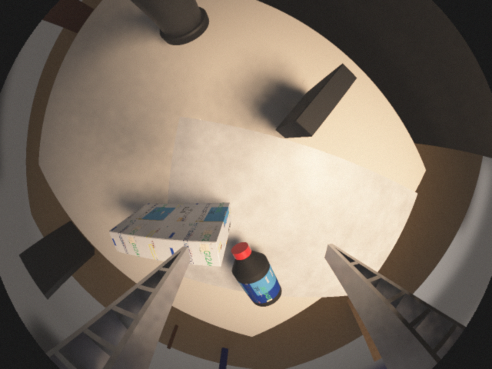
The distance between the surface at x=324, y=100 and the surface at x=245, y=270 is 245 millimeters.
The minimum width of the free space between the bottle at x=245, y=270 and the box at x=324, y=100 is 171 millimeters.
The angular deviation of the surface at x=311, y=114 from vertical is 90 degrees.
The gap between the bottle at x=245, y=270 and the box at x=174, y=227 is 35 millimeters.
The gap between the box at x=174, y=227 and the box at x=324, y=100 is 132 millimeters.
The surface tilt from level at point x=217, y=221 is 90 degrees.
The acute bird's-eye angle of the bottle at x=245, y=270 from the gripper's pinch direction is 67 degrees.
